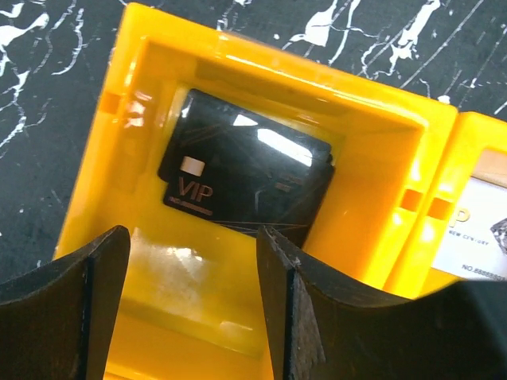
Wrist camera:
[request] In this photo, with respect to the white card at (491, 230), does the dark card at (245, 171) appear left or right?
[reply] left
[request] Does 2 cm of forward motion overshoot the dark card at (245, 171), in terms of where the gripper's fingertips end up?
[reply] Nope
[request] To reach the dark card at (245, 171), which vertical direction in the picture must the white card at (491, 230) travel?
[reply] up
